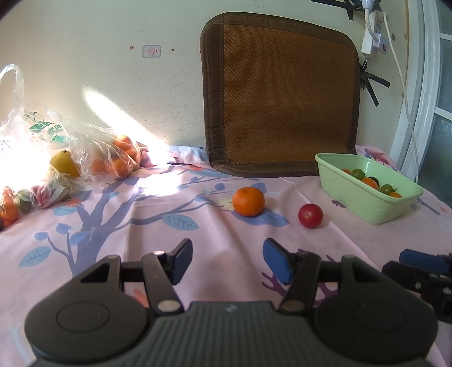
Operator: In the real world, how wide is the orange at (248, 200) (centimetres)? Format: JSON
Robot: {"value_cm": 3.7}
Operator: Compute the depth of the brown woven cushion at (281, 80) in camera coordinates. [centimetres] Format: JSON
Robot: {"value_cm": 36.8}
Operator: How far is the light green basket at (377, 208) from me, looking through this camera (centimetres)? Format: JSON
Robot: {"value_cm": 22.8}
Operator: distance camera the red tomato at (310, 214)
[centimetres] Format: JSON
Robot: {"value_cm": 22.5}
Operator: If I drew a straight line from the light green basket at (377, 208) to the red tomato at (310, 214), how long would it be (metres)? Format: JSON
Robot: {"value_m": 0.104}
